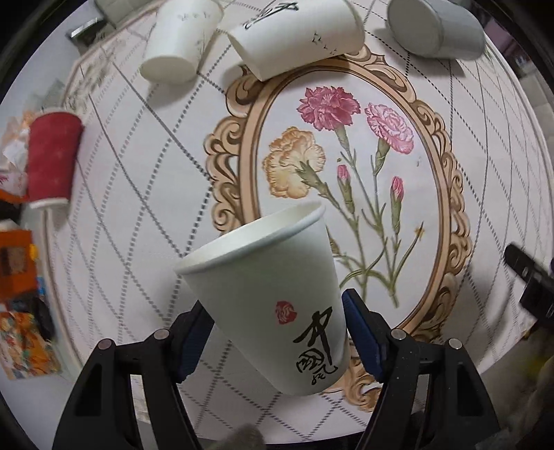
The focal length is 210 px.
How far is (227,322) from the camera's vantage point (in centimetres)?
7.7

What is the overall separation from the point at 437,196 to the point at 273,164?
14.3 centimetres

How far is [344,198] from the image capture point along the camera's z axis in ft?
0.498

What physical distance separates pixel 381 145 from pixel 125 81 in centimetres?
31.2

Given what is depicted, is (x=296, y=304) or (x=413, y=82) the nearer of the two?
(x=296, y=304)

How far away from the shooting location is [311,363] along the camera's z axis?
0.269 feet

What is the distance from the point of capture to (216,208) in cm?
16.1

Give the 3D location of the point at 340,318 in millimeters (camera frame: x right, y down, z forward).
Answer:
(29, 39, 90)

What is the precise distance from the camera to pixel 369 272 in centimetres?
15.1

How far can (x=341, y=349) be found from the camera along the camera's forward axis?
92mm

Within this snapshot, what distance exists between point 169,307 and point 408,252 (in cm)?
21.0

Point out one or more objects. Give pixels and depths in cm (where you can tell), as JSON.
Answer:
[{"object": "red ribbed cup", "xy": [50, 159]}, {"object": "white paper cup", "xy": [270, 301], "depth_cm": 7.1}]

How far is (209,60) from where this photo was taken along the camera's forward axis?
0.520 ft

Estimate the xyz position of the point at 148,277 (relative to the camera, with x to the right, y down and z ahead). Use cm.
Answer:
(-12.1, 4.1, 16.8)

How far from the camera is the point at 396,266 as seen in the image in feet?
0.489

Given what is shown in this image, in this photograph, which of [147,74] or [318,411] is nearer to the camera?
[147,74]

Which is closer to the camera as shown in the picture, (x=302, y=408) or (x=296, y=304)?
(x=296, y=304)

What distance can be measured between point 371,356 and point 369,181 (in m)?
0.125
